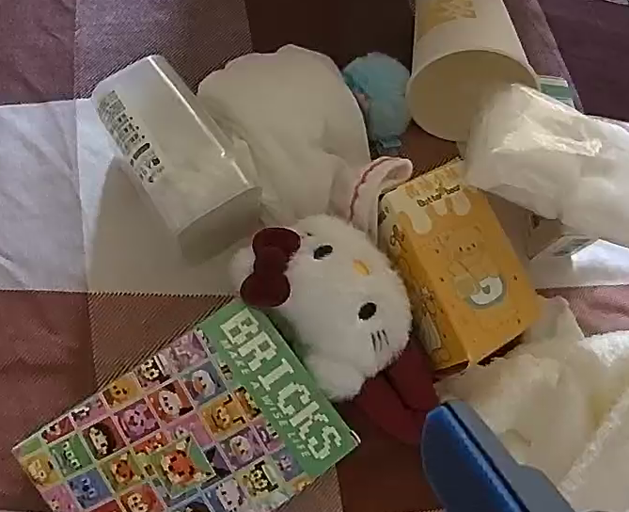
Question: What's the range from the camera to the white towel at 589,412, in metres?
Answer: 0.204 m

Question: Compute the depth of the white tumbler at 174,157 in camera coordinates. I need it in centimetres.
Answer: 21.6 cm

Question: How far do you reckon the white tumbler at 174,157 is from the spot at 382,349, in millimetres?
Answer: 109 mm

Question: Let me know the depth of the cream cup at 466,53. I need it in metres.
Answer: 0.241 m

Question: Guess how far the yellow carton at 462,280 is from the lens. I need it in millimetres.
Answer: 228 mm

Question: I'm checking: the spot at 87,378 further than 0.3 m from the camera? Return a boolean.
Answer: false

